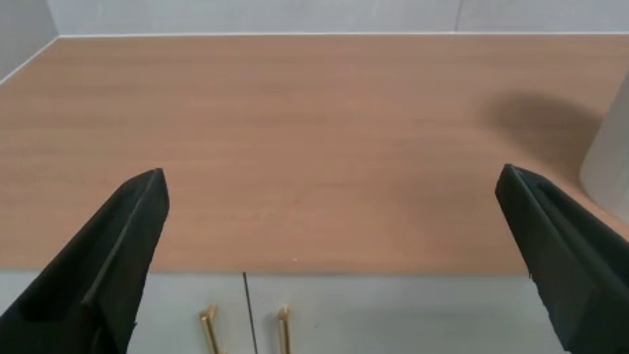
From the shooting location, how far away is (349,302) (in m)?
0.447

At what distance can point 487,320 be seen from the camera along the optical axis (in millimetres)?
475

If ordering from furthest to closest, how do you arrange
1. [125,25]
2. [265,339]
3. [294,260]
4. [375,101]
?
1. [125,25]
2. [375,101]
3. [265,339]
4. [294,260]

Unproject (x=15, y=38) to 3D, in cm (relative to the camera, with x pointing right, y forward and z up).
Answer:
(-51.8, 75.7, 23.9)

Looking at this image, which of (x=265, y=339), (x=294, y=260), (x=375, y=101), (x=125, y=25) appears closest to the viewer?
(x=294, y=260)

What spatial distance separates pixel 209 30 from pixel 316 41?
0.215 meters

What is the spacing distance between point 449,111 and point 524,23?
1.291 ft

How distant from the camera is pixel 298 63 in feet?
2.560

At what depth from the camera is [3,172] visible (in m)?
0.506

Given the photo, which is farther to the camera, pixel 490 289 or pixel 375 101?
pixel 375 101

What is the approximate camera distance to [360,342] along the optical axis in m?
0.503

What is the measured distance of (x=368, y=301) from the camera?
445mm

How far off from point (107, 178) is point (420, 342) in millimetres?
406

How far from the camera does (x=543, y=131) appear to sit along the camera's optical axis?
0.594 meters

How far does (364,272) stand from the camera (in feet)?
1.325

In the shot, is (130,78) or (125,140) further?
(130,78)

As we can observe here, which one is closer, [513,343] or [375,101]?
[513,343]

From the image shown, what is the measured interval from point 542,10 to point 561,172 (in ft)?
1.648

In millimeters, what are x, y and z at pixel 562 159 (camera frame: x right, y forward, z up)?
(299, 542, 21)

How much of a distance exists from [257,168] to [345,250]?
161 mm

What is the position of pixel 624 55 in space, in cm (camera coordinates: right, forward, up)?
(56.2, 82.4, 22.1)

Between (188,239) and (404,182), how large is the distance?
0.241m

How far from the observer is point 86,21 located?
871 millimetres
